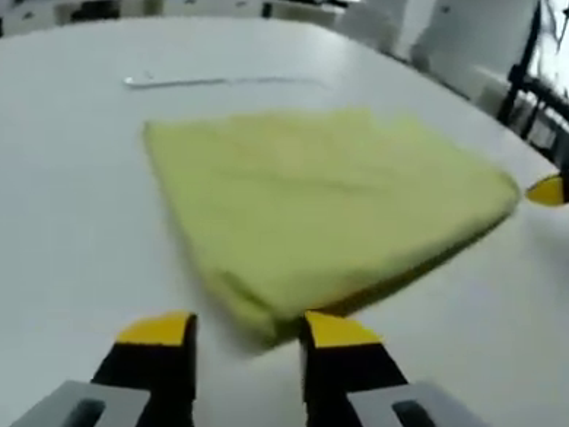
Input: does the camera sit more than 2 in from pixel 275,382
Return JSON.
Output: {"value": true}
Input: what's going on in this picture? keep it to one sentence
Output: a gripper with yellow-tipped fingers is at the corner of a folded yellowish-green cloth on a white table, with a thin stick-like object lying behind it.
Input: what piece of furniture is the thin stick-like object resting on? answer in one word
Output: table
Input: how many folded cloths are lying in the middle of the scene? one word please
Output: one
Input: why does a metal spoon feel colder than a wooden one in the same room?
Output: metal conducts heat away from your hand faster than wood does.
